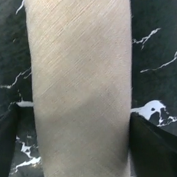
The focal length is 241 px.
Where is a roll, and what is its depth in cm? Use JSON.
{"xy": [77, 59], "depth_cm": 11.5}
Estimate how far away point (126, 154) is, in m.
0.136
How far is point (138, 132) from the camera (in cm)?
12.4
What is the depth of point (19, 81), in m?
0.148
